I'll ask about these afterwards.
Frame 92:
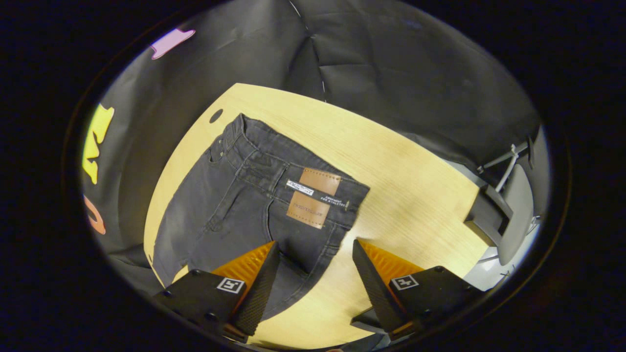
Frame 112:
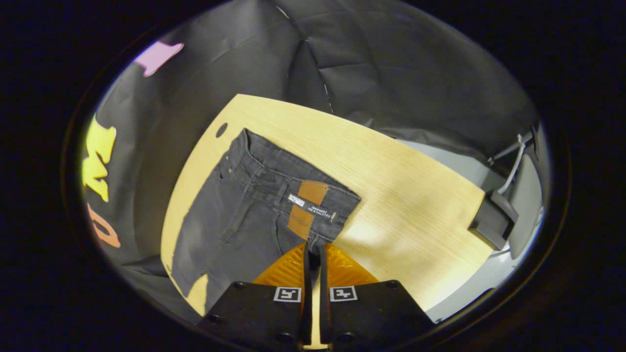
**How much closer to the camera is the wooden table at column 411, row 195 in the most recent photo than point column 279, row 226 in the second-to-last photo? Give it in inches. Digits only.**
1.2

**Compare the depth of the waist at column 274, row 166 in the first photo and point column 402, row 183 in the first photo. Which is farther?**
waist at column 274, row 166 in the first photo

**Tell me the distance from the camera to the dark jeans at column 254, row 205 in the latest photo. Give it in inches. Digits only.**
7.9

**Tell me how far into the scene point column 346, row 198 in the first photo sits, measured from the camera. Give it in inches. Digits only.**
6.1

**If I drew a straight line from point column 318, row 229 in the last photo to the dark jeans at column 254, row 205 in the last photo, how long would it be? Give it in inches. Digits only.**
3.9

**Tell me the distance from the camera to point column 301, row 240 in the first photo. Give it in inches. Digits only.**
6.1

